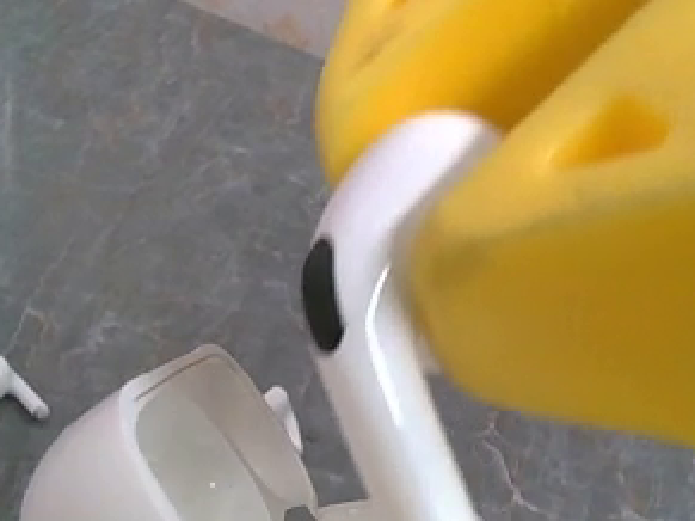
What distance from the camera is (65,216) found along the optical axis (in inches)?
18.63

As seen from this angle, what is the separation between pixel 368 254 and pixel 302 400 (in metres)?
0.345

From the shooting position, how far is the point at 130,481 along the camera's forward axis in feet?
0.185

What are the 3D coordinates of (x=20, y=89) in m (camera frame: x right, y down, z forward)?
(-0.189, -0.098, 0.566)

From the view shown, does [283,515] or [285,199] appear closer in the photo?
[283,515]

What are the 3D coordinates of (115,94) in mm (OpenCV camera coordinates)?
(-139, -99, 588)

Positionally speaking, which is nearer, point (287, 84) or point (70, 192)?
point (70, 192)

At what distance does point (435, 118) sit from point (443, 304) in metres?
0.013

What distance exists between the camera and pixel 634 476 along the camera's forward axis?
15.86 inches

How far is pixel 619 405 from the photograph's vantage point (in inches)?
2.41

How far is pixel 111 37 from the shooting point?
65.5cm

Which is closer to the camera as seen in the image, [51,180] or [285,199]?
[51,180]

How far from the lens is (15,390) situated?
0.361m

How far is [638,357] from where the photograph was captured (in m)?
0.057

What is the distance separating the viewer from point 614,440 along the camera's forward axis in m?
0.421

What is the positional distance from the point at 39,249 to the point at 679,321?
0.424m

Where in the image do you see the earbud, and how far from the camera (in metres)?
(388, 354), 0.058 metres

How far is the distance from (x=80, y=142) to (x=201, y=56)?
156 millimetres
